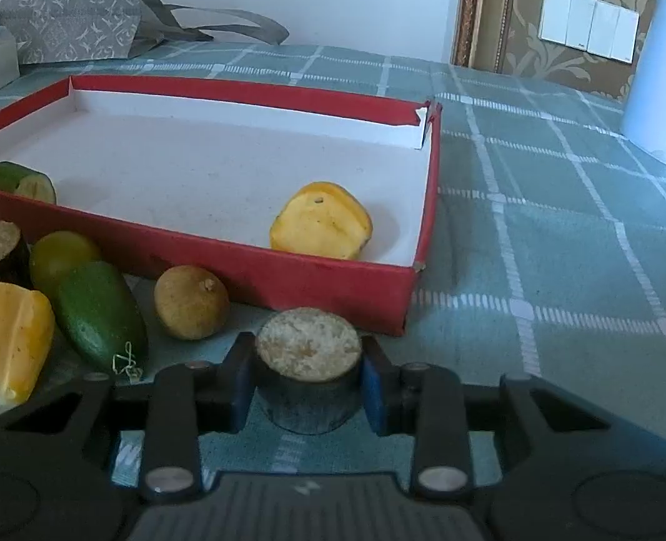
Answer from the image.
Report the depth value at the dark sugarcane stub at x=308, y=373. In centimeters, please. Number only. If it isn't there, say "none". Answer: 12.1
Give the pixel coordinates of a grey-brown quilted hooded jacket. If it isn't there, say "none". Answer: none
